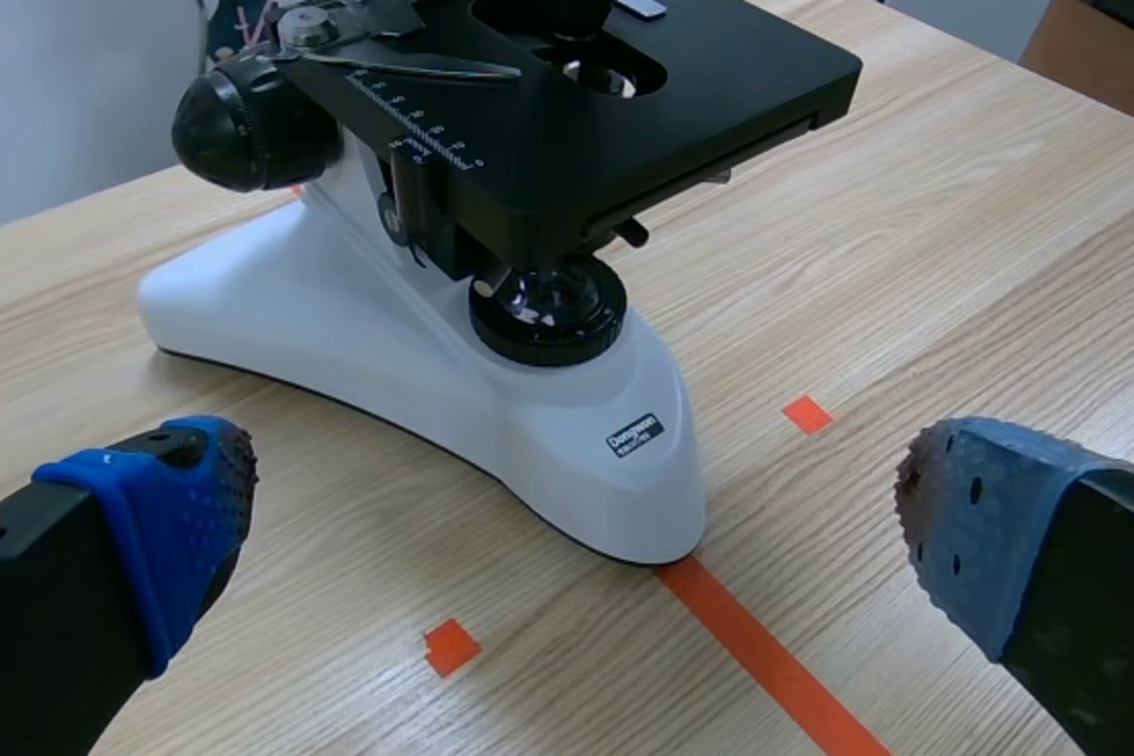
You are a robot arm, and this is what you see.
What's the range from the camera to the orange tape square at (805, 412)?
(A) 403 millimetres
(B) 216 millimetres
(A) 403 millimetres
